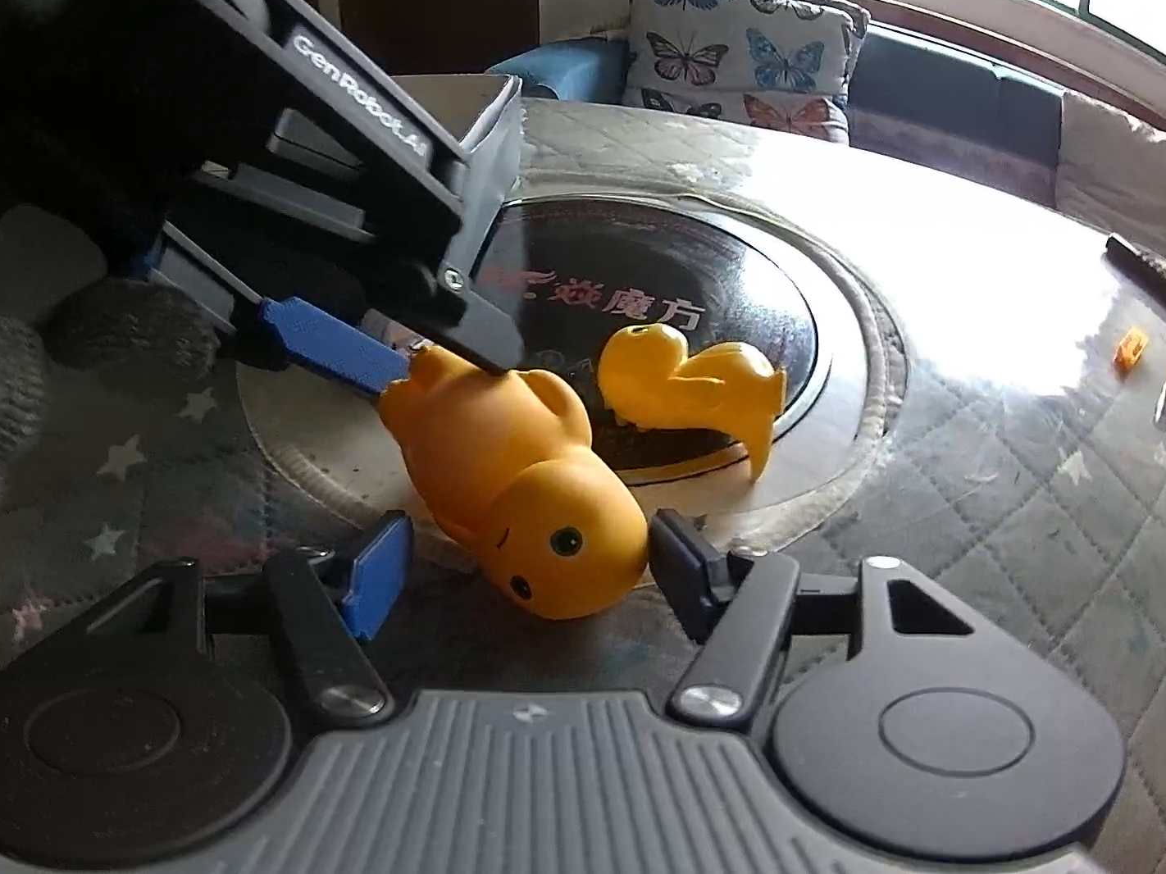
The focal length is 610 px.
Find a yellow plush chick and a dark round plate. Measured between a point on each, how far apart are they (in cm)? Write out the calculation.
Yellow plush chick: at (504, 468), depth ~ 14.4 cm
Dark round plate: at (581, 268), depth ~ 31.8 cm
Gap across the image ~ 8.5 cm
Depth gap = 31.8 - 14.4 = 17.4 cm
Distance = sqrt(gap across the image**2 + depth gap**2) = sqrt(8.5**2 + 17.4**2) = 19.4 cm
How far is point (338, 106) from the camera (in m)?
0.09
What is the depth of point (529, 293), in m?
0.30
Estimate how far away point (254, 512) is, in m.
0.19
